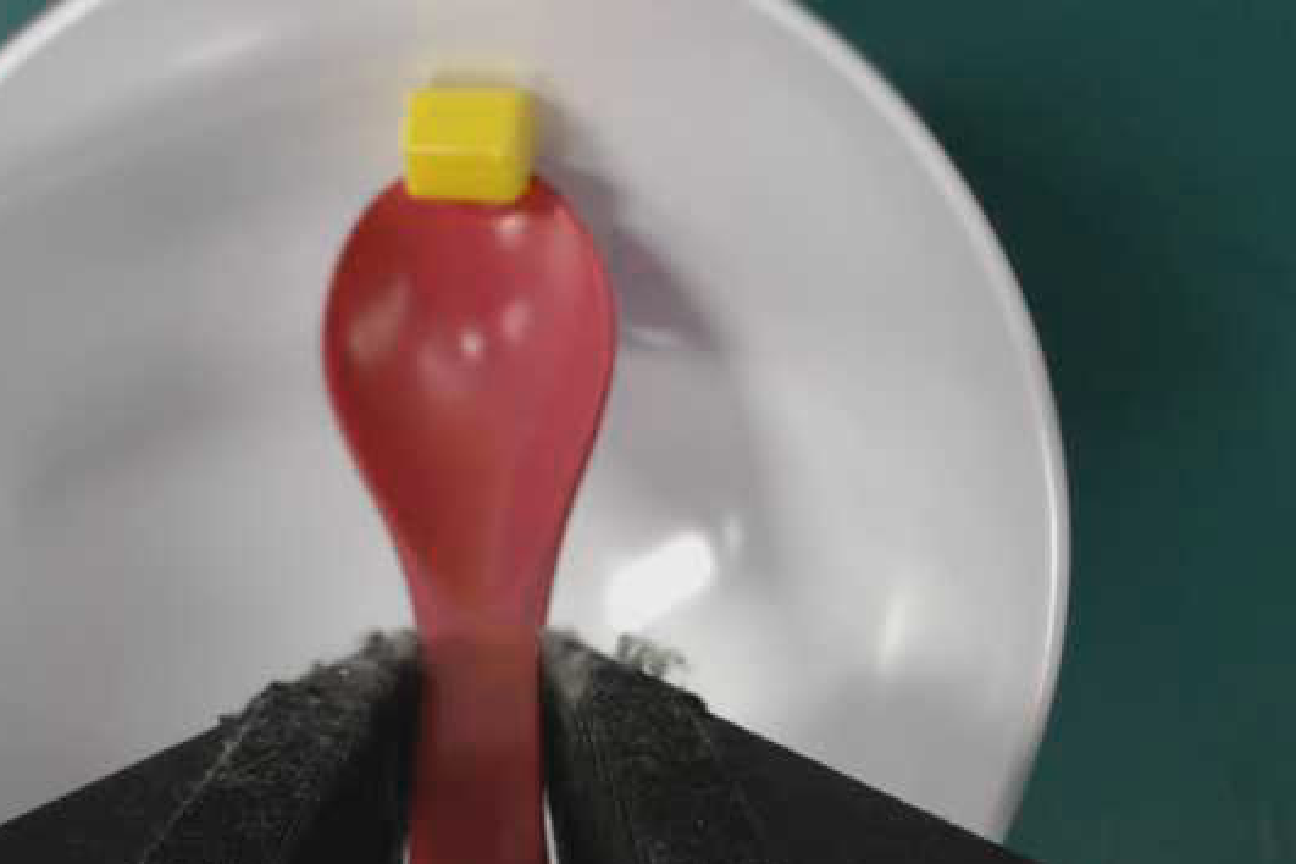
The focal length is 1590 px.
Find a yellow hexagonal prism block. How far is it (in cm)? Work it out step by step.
Location: (467, 142)
Endpoints: (401, 144), (533, 144)
Size in the image = 533 − 401 = 132 px
Physical size ≈ 1.6 cm
Depth = focal length × physical size / size in the image = 1590 × 1.6 / 132 = 19.3 cm
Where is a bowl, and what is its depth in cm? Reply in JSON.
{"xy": [50, 489], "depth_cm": 21.4}
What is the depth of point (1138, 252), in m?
0.232
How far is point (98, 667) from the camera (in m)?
0.221
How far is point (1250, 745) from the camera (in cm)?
23.2
